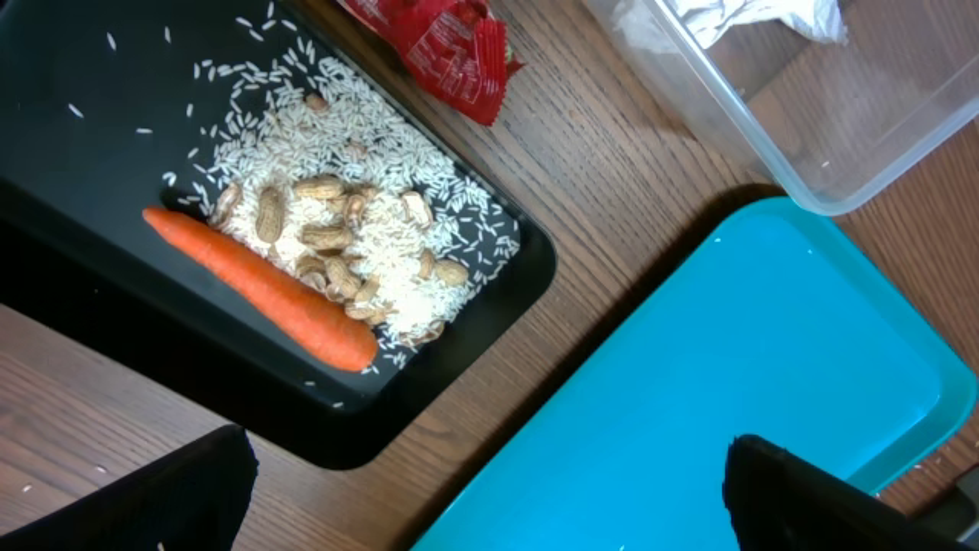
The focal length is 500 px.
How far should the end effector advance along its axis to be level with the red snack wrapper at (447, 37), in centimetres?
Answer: The red snack wrapper at (447, 37) is 16.4 centimetres ahead.
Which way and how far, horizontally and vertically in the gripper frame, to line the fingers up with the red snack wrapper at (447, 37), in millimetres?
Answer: In the gripper's frame, pointing the fingers straight at the red snack wrapper at (447, 37) calls for a shift of 18 millimetres left and 71 millimetres up.
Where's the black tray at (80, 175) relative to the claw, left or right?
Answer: Pretty sure it's left.
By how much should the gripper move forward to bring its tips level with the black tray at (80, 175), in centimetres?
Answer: Approximately 16.4 centimetres.
